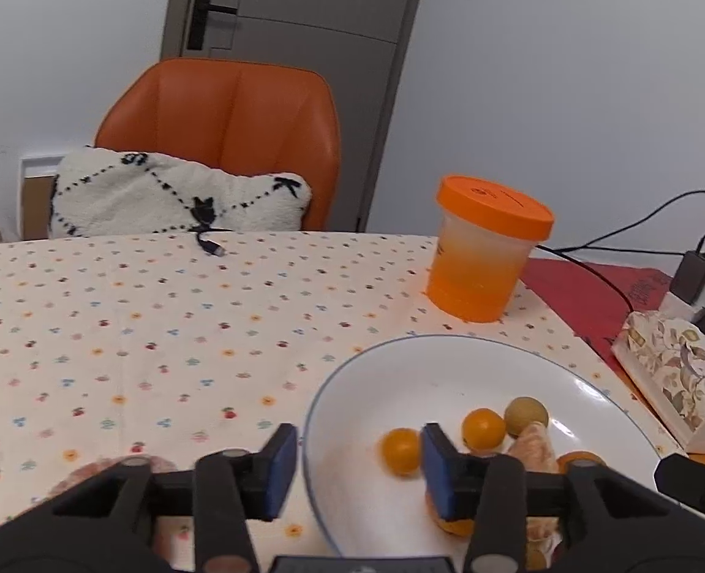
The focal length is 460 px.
[request] What's the spatial distance between the surface at (614, 165) and the surface at (119, 125)?
[reply] around 985 millimetres
[request] What's the spatial distance between the surface at (610, 5) and the surface at (294, 527)?
[reply] around 1121 millimetres
[request] What's the spatial distance between the surface at (677, 227) and the surface at (460, 440)?
[reply] around 754 millimetres
[request] what's the gap in depth from the surface at (498, 302) to the surface at (119, 125)
[reply] around 346 millimetres
